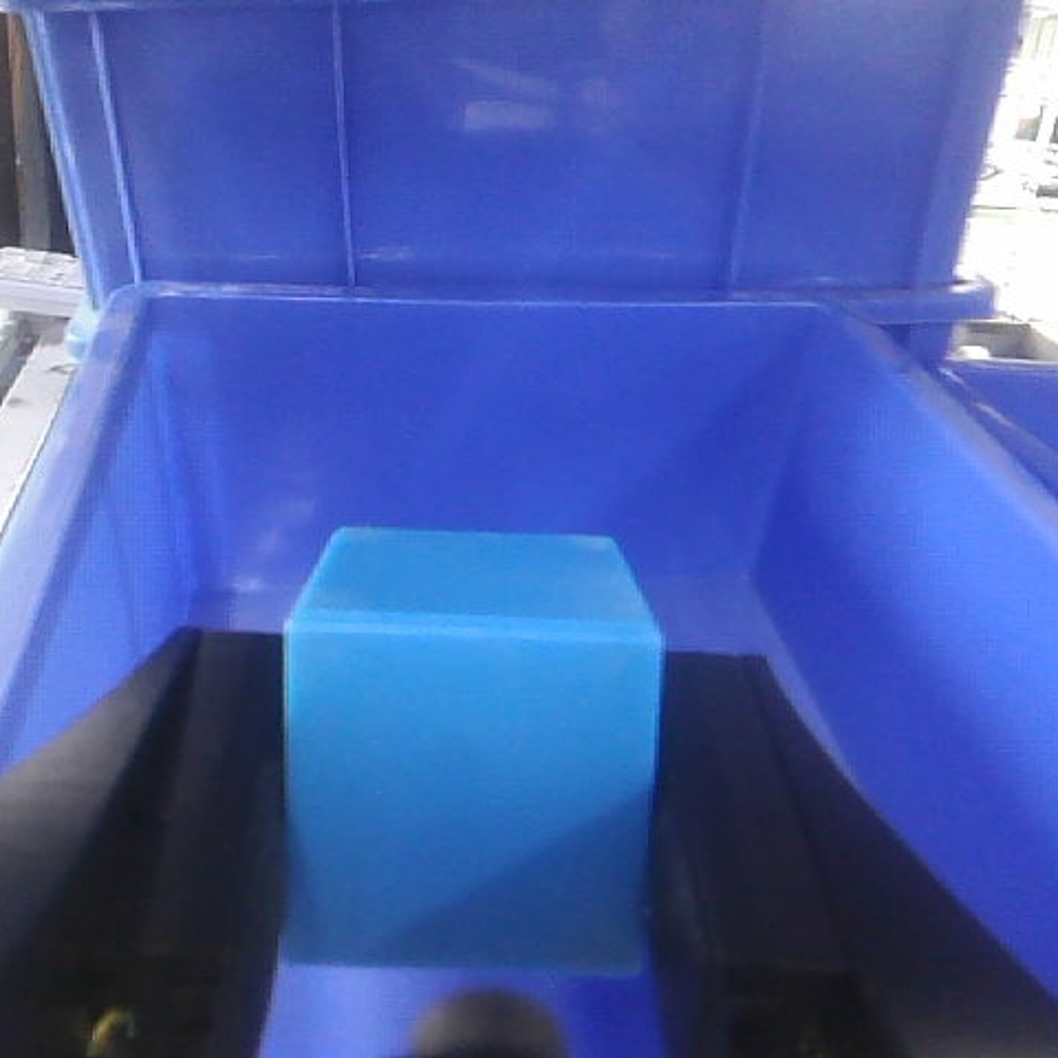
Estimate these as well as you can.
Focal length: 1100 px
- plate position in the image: not in the image
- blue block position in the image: (470, 728)
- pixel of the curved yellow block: no curved yellow block visible
